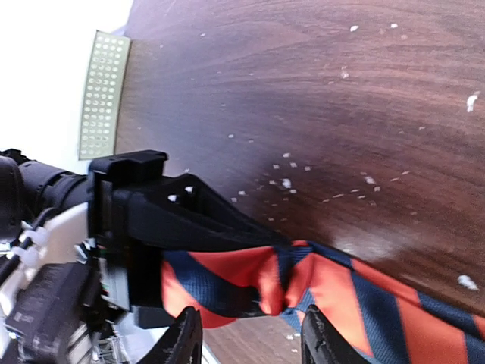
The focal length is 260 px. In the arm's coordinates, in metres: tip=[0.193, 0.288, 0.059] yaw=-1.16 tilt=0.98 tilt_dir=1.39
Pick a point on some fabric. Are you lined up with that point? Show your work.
Fabric: at (395, 324)
Going straight down, the gripper lands at: (250, 318)
Offset right in the image ~ 0.043 m
Offset up in the image ~ -0.008 m
Image right, in the arm's axes = (cos(yaw), sin(yaw)) = (cos(-1.16), sin(-1.16)) = (0.399, -0.917)
Image up, in the arm's axes = (-sin(yaw), cos(yaw)) = (0.917, 0.399)
Move = offset right * image right + offset up * image up = 0.043 * (0.399, -0.917) + (-0.008) * (0.917, 0.399) = (0.010, -0.043) m
New position = tip + move = (0.193, 0.288) + (0.010, -0.043) = (0.203, 0.245) m
Distance to move = sqrt(0.010**2 + (-0.043)**2) = 0.044 m
Lined up (within 0.02 m)? 0.044 >= 0.02, so no
